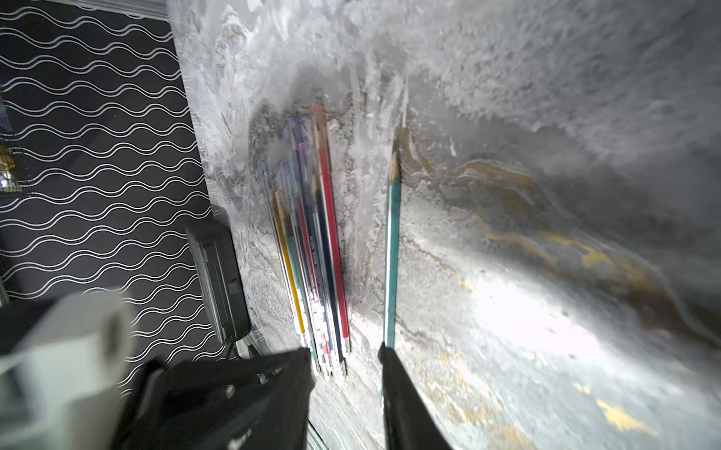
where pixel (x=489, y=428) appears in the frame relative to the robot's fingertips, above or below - below
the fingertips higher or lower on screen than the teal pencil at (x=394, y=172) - lower
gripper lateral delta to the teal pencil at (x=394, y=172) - 2.4 cm right
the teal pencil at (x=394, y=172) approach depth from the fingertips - 7.6 cm
